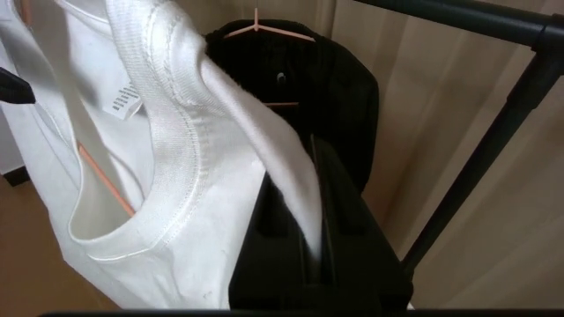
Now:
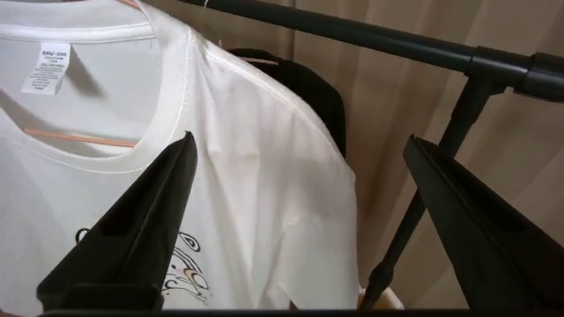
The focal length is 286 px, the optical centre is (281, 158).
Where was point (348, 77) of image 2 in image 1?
[386, 68]
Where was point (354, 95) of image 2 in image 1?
[390, 87]
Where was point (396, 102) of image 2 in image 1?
[435, 98]
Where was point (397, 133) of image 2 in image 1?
[432, 132]
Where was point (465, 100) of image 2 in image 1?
[525, 81]
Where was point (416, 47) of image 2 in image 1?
[474, 15]
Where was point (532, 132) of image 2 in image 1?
out of view
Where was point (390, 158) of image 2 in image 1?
[421, 159]
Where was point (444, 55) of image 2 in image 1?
[508, 24]
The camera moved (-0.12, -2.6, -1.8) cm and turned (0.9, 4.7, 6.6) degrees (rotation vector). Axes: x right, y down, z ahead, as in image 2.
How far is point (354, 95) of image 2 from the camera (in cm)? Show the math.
In image 1: (390, 87)
Lens distortion: small
Corrected for the turn = (390, 87) rotated by (-0.9, -4.7, -6.6) degrees = (355, 83)
Disparity in y = 83 - 95 = -12 px
Pixels from centre = 83 - 158 = -75 px
Depth = (focal length * move down - pixels from centre * move ahead) / disparity = (286 * (-2.6) - (-75) * (-1.8)) / (-12) = (-743.6 - 135) / (-12) = -878.6 / (-12) = 73.2 cm
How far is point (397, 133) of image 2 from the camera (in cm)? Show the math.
In image 1: (432, 132)
Lens distortion: small
Corrected for the turn = (432, 132) rotated by (-0.9, -4.7, -6.6) degrees = (399, 122)
Disparity in y = 122 - 133 = -11 px
Pixels from centre = 122 - 158 = -36 px
Depth = (focal length * move down - pixels from centre * move ahead) / disparity = (286 * (-2.6) - (-36) * (-1.8)) / (-11) = (-743.6 - 64.8) / (-11) = -808.4 / (-11) = 73.5 cm
